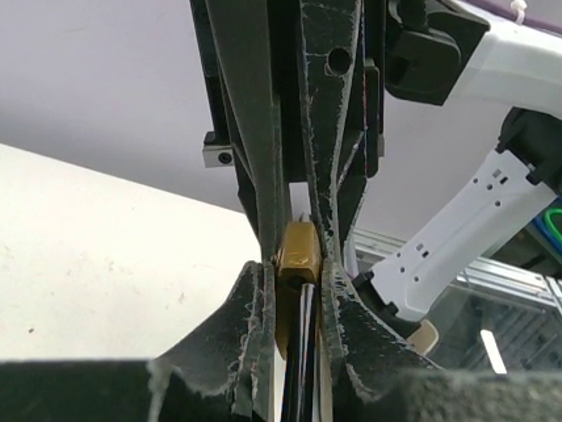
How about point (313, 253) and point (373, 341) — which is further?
point (313, 253)

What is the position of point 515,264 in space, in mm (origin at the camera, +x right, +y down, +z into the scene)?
(512, 118, 1101)

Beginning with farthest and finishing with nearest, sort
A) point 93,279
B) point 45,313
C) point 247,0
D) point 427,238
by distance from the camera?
point 93,279 → point 45,313 → point 427,238 → point 247,0

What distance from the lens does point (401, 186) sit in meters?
0.845

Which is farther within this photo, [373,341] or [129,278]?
[129,278]

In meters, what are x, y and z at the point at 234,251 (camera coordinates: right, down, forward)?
(-0.066, 0.058, 0.736)

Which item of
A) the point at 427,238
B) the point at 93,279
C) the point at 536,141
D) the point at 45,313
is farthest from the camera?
the point at 93,279

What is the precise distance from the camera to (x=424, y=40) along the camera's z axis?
0.271 metres

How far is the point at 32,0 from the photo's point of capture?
670mm

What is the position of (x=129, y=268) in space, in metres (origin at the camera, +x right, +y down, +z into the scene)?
(-0.188, 0.072, 0.646)

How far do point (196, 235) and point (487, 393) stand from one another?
2.349ft

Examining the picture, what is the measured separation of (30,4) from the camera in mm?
674

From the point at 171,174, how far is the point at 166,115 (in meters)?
0.103

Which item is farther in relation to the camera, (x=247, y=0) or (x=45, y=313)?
(x=45, y=313)

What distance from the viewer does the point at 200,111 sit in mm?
761

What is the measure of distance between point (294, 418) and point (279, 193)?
7.9 cm

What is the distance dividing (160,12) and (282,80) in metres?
0.571

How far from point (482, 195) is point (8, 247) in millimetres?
528

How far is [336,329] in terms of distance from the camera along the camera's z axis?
0.302 ft

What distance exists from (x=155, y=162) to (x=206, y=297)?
0.267 m

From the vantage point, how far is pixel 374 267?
55.2 cm

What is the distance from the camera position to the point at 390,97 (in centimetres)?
74.8

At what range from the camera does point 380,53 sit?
0.684 ft
